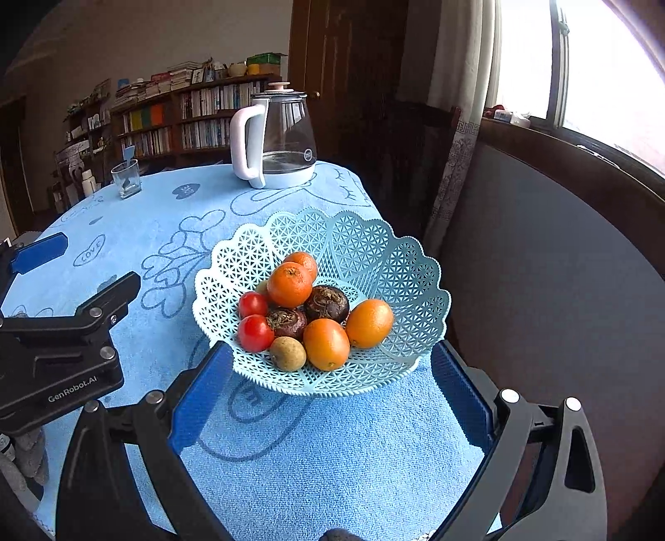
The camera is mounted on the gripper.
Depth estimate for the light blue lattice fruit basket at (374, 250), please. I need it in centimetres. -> 27.8 cm.
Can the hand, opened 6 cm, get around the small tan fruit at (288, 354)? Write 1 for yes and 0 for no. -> 1
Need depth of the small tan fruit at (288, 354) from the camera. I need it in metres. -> 0.173 m.
